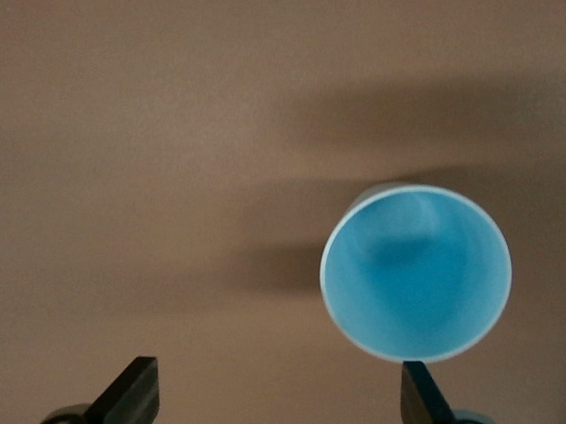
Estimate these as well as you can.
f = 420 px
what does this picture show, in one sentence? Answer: it's a view from above of a blue cup on a plain brown surface, with two dark gripper fingers at the bottom edge.
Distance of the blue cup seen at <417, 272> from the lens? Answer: Approximately 9.3 inches
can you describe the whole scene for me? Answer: a light blue cup with a pale rim is on a plain brown surface, seen from above so you can look down into it. two dark gripper fingers poke in from the bottom edge, and the right one is by the cup's rim. soft shadows spread out on both sides of the cup.
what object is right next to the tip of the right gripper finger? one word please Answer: cup
